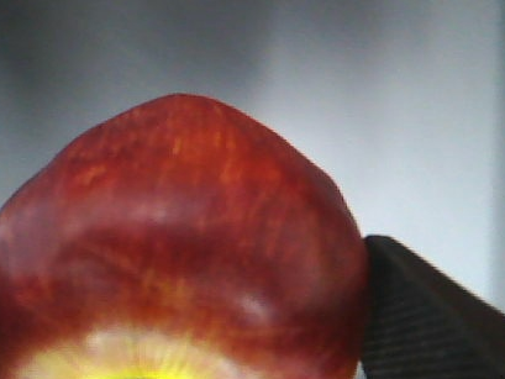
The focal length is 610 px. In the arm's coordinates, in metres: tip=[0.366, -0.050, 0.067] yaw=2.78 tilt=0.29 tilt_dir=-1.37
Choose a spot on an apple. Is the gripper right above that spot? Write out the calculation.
Apple: at (167, 210)
Spot straight below the gripper: (174, 285)
Offset right in the picture ≈ 0.002 m
Offset up in the picture ≈ 0.021 m
Picture right, in the arm's axes = (cos(yaw), sin(yaw)) = (cos(2.78), sin(2.78)) = (-0.935, 0.354)
Picture up, in the arm's axes = (-sin(yaw), cos(yaw)) = (-0.354, -0.935)
Move = offset right * picture right + offset up * picture up = 0.002 * (-0.935, 0.354) + 0.021 * (-0.354, -0.935) = (-0.009, -0.019) m
Target = tip + move = (0.366, -0.050) + (-0.009, -0.019) = (0.357, -0.069) m
Distance to move = sqrt((-0.009)^2 + (-0.019)^2) = 0.021 m
Lined up (within 0.02 m)? 0.021 >= 0.02, so no
